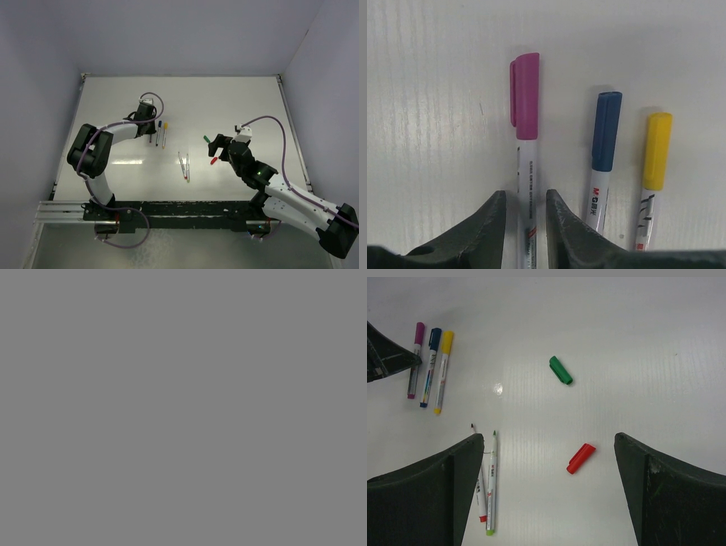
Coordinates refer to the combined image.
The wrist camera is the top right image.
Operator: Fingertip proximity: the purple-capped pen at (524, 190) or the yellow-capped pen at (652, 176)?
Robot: The purple-capped pen.
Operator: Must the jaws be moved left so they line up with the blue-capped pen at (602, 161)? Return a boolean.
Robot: False
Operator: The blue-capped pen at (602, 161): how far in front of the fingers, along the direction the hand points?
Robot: 0.4 in.
